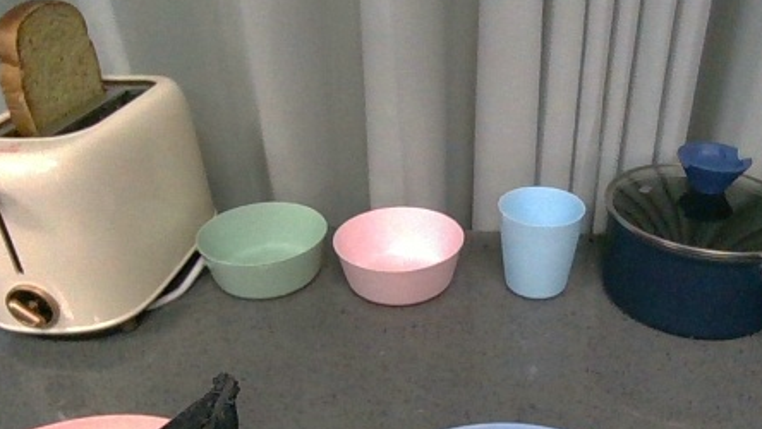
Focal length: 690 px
Operator: Right or left: which direction should I push the green bowl located at (x=265, y=265) to widen its gap from the photo's centre line?
Robot: left
Operator: Pushing the green bowl located at (x=265, y=265) from its right side in the image, would it travel toward the edge or the middle of the photo?
Robot: the edge
